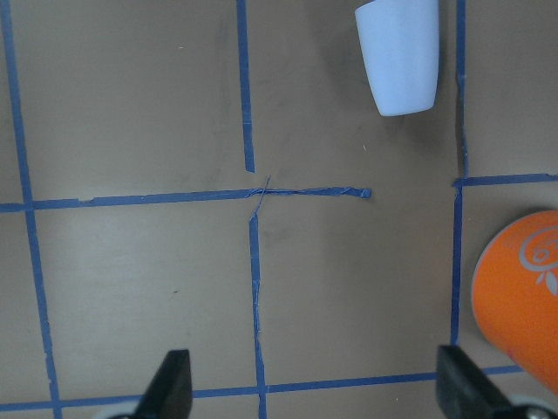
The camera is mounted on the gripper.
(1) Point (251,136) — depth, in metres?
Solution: It's about 0.441 metres away.
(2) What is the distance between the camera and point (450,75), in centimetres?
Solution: Maybe 44.4 centimetres.
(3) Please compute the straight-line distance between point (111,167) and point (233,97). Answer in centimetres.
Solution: Somewhere around 15.2 centimetres.
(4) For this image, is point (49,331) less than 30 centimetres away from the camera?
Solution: No
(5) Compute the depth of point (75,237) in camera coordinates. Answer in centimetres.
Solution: I'd say 44.7 centimetres.
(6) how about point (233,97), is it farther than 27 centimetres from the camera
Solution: Yes
